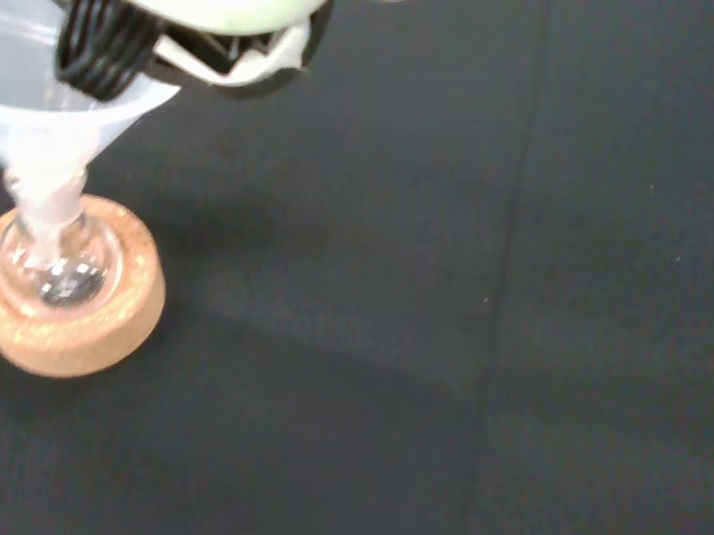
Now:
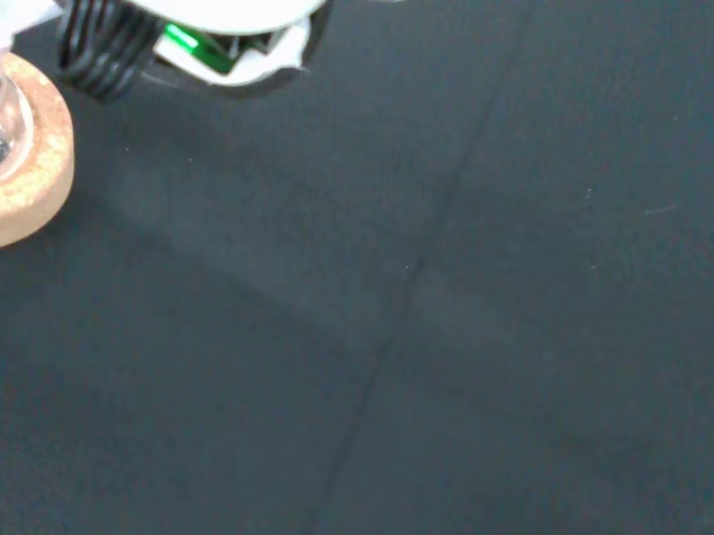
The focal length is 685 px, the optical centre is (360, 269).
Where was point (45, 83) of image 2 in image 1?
[123, 214]
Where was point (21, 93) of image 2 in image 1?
[106, 226]
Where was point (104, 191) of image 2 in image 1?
[193, 296]
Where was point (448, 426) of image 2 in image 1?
[571, 447]
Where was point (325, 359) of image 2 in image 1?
[428, 404]
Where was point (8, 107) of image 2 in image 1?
[96, 240]
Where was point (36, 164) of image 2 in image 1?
[129, 282]
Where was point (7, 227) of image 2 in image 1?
[116, 344]
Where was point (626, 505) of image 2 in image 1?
out of view
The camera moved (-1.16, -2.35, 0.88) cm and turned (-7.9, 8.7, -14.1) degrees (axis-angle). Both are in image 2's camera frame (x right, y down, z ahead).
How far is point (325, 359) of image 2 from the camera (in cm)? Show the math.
Same point in image 1: (428, 404)
Lens distortion: small
With the camera's turn undone = (428, 404) rotated by (7.9, -8.7, 14.1) degrees = (301, 308)
Shift in y = 308 - 359 = -51 px
Pixels from centre = 308 - 269 = 39 px
Depth = (focal length × move down - pixels from centre × move ahead) / shift = (685 × (-2.35) - 39 × 0.88) / (-51) = (-1609.75 - 34.32) / (-51) = -1644.07 / (-51) = 32.2 cm
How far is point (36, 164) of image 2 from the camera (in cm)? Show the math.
Same point in image 1: (129, 282)
Lens distortion: small
With the camera's turn undone = (129, 282) rotated by (7.9, -8.7, 14.1) degrees = (19, 111)
Shift in y = 111 - 164 = -53 px
Pixels from centre = 111 - 269 = -158 px
Depth = (focal length × move down - pixels from centre × move ahead) / shift = (685 × (-2.35) - (-158) × 0.88) / (-53) = (-1609.75 - (-139.04)) / (-53) = -1470.71 / (-53) = 27.7 cm
